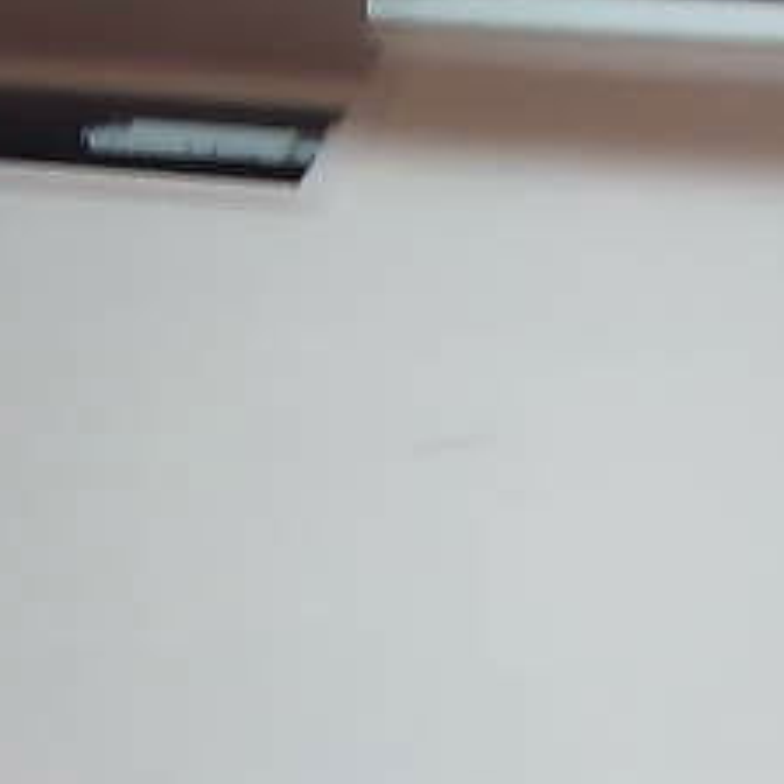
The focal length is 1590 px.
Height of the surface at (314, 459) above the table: 0.0 centimetres
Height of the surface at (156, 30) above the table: 1.5 centimetres
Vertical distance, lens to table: 25.8 centimetres
